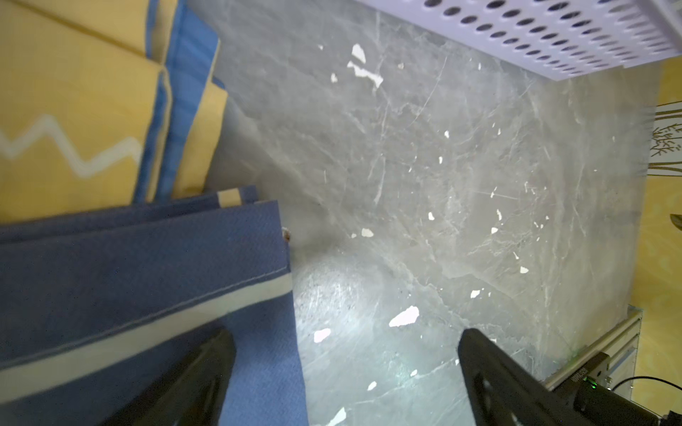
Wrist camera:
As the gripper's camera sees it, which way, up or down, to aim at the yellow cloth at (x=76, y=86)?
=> up
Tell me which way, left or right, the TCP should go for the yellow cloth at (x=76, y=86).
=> left
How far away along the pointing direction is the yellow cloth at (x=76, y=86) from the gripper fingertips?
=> approx. 12 millimeters
